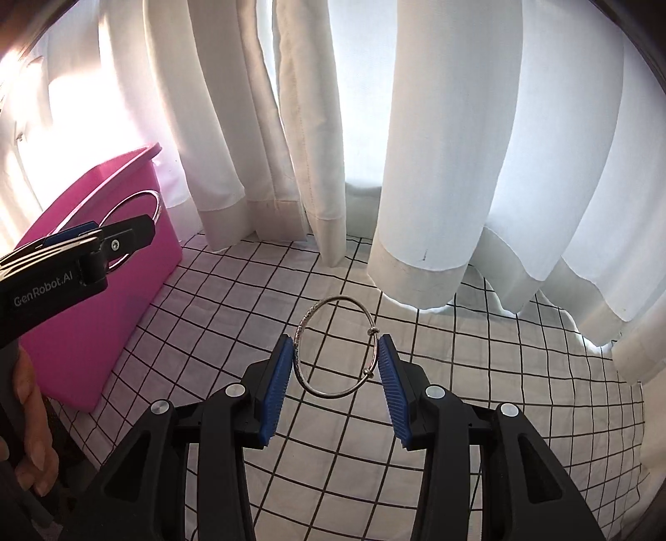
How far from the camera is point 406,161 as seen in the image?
186 millimetres

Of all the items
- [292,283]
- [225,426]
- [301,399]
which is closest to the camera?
[225,426]

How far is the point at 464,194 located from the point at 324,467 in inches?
10.43

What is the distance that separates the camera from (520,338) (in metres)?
0.260

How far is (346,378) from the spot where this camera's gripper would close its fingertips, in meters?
0.132

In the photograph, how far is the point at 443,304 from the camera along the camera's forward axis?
295mm

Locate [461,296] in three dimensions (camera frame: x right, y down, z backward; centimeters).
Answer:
(16.8, 1.4, -30.8)

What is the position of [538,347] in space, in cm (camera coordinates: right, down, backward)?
(26.8, 8.0, -24.9)

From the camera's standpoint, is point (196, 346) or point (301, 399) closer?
point (301, 399)

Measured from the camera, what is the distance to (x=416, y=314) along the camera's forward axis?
294mm

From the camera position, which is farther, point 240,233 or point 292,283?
point 240,233

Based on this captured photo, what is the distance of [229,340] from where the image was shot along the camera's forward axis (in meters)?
0.276

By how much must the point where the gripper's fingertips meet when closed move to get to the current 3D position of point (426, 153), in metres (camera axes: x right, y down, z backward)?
(0.069, -0.137, -0.038)

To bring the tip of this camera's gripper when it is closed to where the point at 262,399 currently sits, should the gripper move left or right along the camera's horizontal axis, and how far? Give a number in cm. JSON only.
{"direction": "left", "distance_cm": 2.4}

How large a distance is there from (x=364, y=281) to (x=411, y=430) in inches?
10.49

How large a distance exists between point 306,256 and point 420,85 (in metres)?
0.266

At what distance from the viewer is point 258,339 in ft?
0.911

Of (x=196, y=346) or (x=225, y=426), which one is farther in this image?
(x=196, y=346)

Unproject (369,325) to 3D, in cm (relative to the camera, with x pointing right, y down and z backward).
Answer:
(4.0, 4.5, -28.7)

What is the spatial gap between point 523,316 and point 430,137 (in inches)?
10.71

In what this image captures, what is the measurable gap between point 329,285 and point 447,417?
0.875ft

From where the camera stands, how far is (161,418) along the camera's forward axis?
0.191ft

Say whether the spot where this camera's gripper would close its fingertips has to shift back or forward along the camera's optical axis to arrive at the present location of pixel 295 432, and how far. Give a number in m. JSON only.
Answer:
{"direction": "forward", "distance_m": 0.083}

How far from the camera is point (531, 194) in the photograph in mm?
200

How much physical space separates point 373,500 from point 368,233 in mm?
341

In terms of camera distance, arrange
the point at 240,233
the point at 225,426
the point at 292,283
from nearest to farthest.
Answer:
the point at 225,426, the point at 292,283, the point at 240,233

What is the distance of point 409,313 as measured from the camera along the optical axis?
29.4 centimetres
